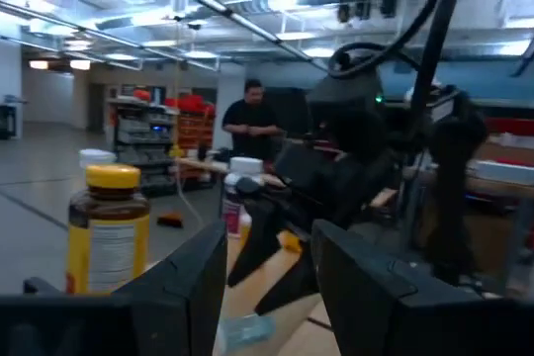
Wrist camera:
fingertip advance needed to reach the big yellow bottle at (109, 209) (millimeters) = 154
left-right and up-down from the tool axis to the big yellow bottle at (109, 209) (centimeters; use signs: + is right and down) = (-12.9, 6.1)
